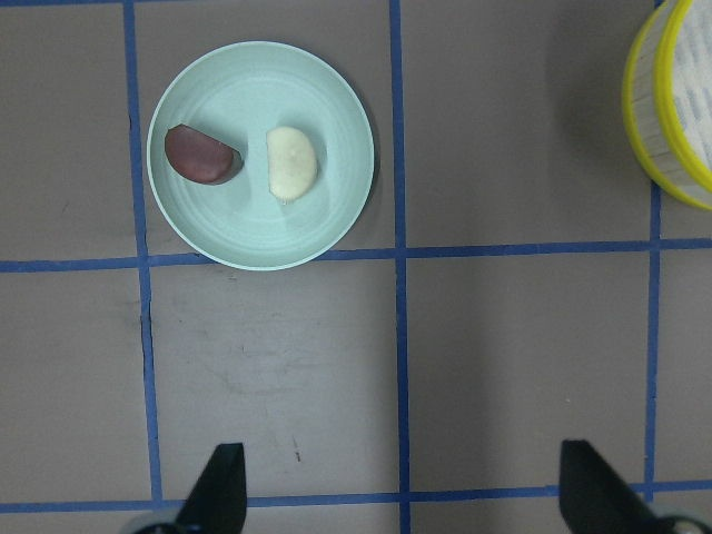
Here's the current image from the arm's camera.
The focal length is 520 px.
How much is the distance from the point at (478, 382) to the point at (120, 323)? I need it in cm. 34.6 centimetres
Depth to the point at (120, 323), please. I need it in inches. 19.2 inches
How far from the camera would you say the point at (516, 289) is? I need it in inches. 19.3 inches
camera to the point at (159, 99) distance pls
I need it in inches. 18.6 inches
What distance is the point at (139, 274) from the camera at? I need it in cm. 48.5 centimetres
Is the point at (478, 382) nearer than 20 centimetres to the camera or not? nope
